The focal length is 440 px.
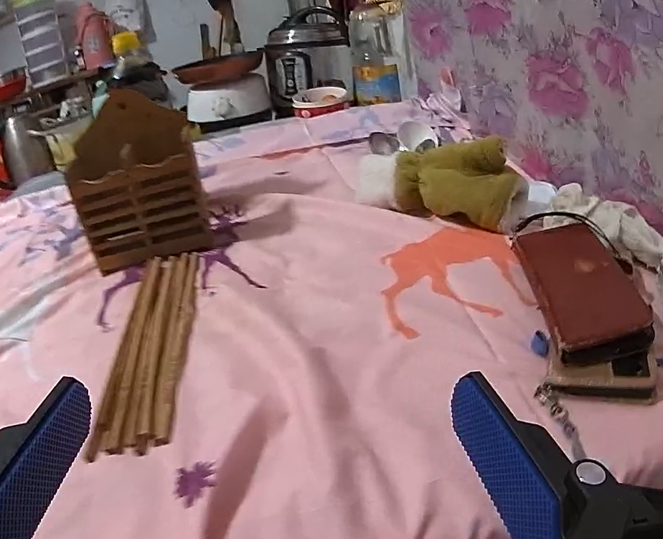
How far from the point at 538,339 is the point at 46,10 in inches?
100.30

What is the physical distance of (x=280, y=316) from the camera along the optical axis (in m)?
0.37

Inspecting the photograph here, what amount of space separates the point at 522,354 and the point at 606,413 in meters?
0.08

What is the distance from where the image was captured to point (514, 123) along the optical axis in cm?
61.4

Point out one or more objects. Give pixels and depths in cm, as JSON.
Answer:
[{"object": "white rag", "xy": [631, 225], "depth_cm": 35.2}, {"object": "pink deer-print cloth", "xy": [344, 369], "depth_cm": 31.0}]

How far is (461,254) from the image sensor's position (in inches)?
16.07

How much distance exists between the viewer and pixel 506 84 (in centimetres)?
59.2

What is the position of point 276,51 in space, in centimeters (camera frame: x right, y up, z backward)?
(-13.0, 56.4, -104.0)

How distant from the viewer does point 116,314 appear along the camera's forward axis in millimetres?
397

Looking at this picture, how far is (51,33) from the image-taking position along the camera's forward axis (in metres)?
1.74

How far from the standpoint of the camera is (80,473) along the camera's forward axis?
0.785 feet

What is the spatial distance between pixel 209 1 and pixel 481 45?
2.17m

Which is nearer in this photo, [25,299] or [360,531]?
[360,531]

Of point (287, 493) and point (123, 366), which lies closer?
point (287, 493)

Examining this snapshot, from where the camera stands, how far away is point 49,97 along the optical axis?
1.90 metres

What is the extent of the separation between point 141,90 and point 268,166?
25.8 cm

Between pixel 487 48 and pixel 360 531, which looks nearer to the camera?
pixel 360 531

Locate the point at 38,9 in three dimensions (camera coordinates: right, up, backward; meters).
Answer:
(-1.491, 1.374, -1.636)
